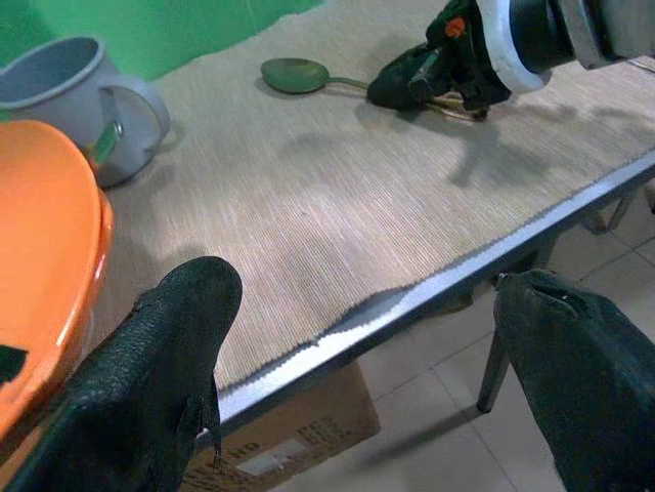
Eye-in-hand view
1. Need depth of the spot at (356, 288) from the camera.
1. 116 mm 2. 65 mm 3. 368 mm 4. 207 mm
4
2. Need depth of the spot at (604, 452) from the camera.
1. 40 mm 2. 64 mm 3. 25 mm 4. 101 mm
2
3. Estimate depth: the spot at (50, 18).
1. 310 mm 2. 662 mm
1
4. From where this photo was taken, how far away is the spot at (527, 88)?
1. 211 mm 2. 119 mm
1
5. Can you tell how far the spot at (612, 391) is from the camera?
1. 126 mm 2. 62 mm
2
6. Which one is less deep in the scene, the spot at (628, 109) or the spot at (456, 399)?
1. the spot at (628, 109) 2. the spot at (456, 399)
1
